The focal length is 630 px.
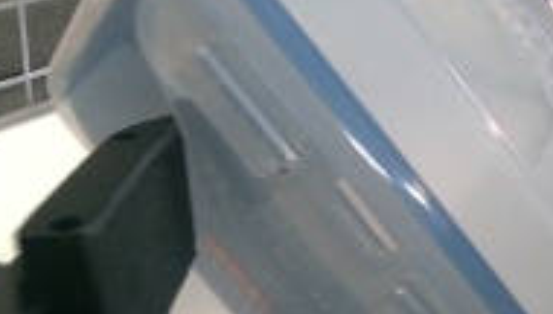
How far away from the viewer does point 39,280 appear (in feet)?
0.262

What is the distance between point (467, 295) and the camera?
0.329ft

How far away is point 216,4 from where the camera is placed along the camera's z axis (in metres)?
0.101

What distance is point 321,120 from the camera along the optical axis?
0.330 ft

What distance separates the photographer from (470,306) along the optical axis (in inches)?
4.02

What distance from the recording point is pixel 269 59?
101 millimetres

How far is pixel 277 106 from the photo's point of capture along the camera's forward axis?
4.08 inches

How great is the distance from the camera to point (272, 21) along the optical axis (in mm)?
100

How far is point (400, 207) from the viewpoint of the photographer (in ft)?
0.326

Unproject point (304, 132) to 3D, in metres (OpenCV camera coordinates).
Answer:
(0.005, -0.004, 0.103)

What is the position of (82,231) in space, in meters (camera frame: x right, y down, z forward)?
(-0.023, 0.009, 0.077)
